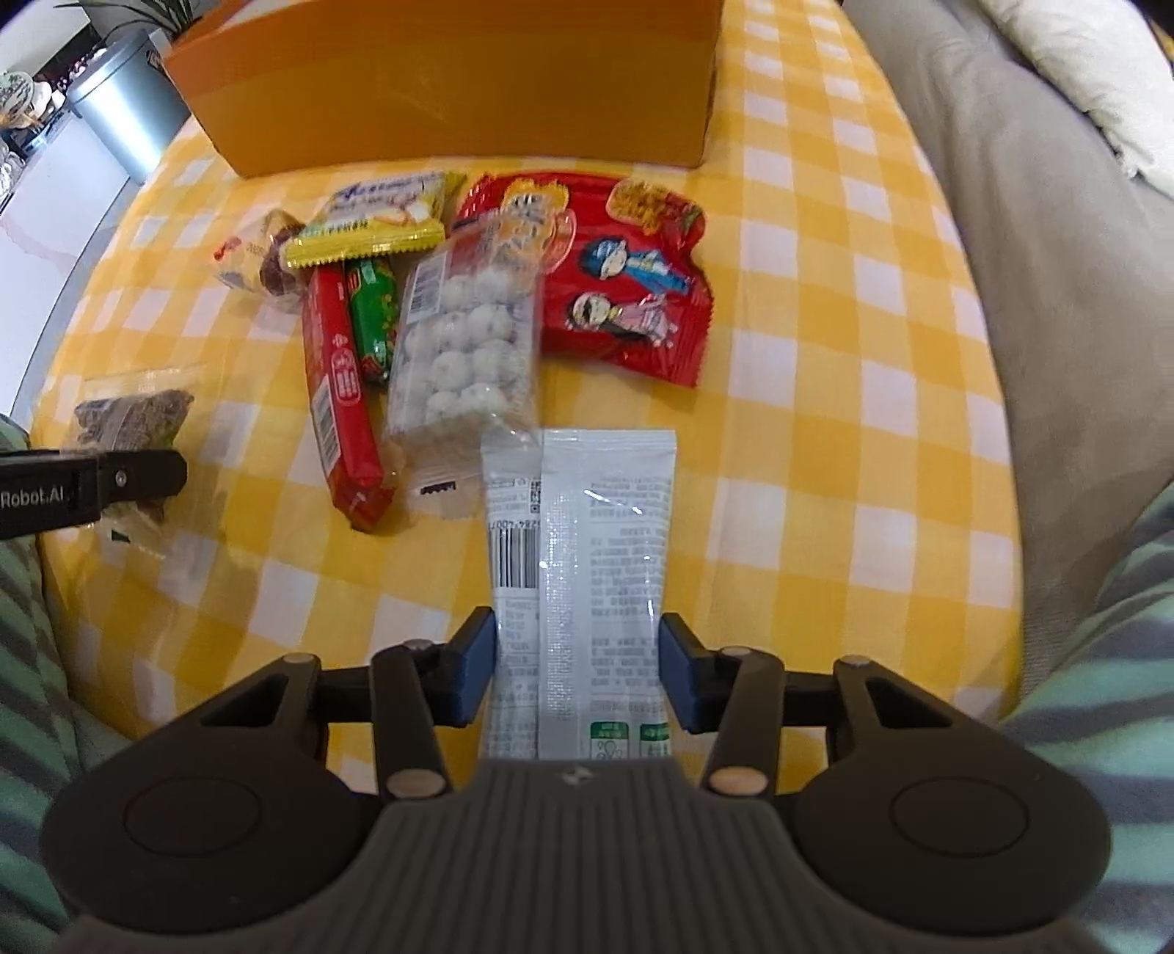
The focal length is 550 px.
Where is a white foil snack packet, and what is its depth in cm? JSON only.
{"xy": [605, 481], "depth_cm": 14.9}
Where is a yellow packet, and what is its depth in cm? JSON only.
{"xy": [381, 216], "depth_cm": 19.5}
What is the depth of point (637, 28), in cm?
16.3
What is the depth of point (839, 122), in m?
0.251
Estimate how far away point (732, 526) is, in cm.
18.9
